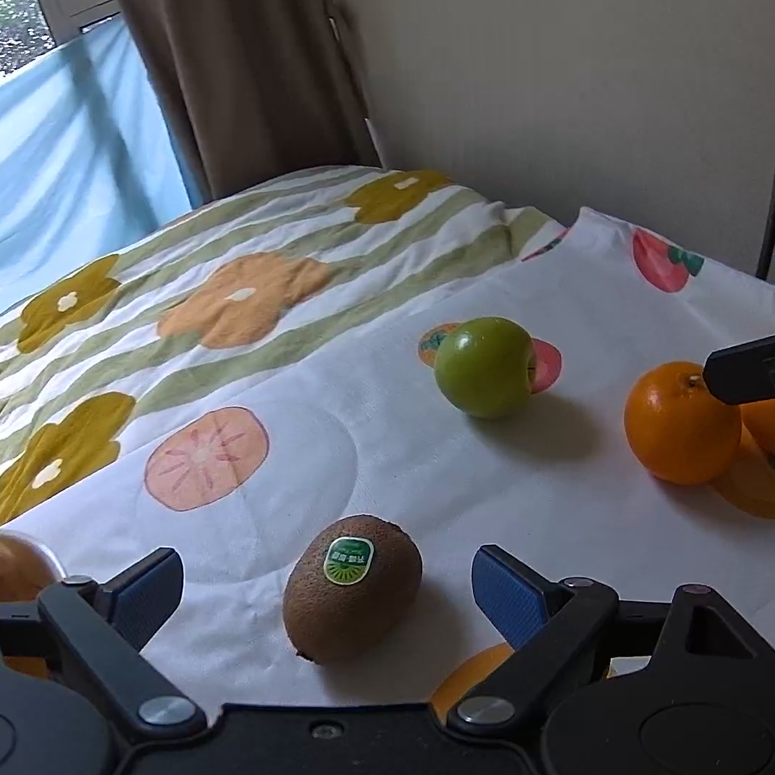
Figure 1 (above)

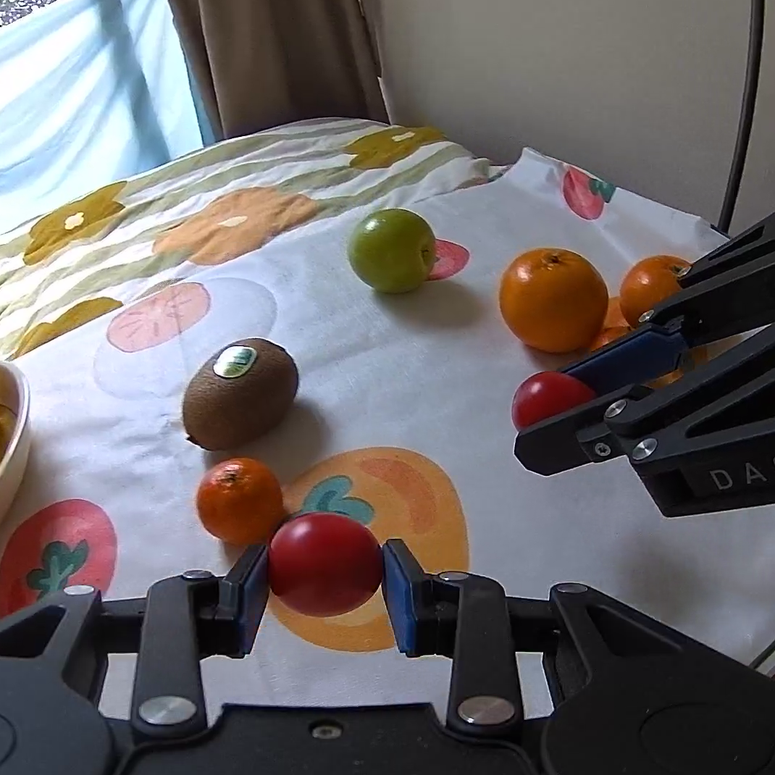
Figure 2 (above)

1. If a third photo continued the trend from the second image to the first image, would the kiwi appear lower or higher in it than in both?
lower
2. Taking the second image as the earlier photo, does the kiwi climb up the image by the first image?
no
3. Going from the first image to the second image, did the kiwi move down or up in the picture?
up
